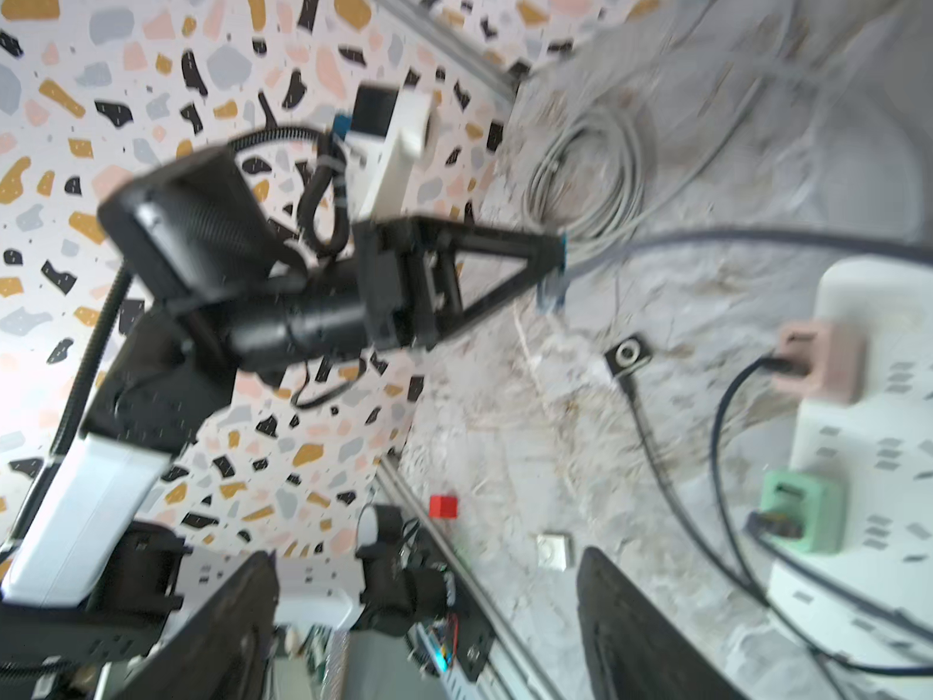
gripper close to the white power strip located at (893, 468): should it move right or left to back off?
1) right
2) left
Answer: 2
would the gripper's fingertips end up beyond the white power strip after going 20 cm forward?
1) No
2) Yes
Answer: 2
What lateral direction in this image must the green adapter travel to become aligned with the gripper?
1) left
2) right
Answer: 1
